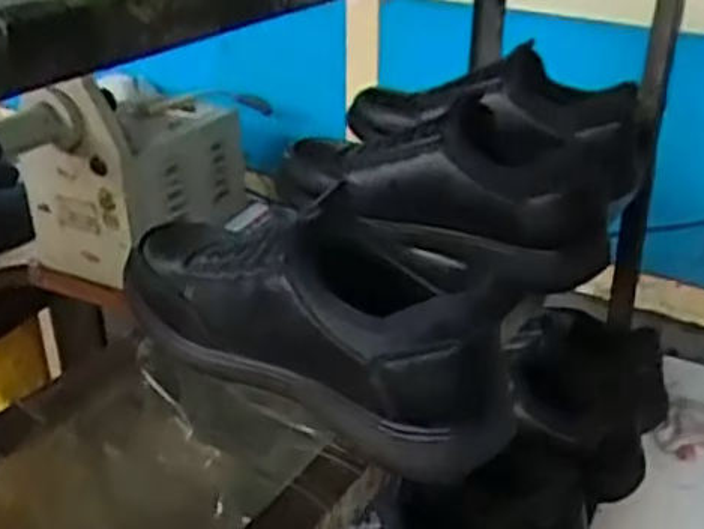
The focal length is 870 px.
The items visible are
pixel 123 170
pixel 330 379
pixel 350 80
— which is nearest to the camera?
pixel 330 379

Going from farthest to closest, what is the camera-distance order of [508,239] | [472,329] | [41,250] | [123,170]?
[41,250]
[123,170]
[508,239]
[472,329]

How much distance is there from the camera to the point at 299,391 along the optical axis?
1.560 feet

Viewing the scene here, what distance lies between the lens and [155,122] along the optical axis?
1.524 metres

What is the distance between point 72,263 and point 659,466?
3.119 ft

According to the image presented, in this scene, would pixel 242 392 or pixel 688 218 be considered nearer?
pixel 242 392

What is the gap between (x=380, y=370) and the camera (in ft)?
1.367

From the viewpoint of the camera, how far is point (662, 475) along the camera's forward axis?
99.7cm

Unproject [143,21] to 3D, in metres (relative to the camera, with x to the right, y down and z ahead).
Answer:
(-0.067, -0.078, 0.282)

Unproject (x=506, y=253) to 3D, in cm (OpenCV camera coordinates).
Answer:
(10.9, -0.8, 61.4)

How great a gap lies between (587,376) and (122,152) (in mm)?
743

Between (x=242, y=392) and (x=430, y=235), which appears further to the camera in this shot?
(x=430, y=235)

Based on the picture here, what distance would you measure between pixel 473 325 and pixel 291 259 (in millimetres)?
107

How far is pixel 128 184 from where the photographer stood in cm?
130.2

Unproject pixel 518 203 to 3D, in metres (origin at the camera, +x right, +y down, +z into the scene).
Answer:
(0.113, -0.041, 0.592)

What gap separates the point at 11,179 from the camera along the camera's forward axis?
1389mm

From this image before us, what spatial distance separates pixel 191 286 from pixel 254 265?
0.190 feet

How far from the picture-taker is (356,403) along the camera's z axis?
1.445 ft

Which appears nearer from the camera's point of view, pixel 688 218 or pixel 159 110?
pixel 688 218

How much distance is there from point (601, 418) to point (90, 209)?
2.790 ft

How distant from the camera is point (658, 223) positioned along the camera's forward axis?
114.9cm

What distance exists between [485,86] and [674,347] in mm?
732

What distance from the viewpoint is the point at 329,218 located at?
451 mm
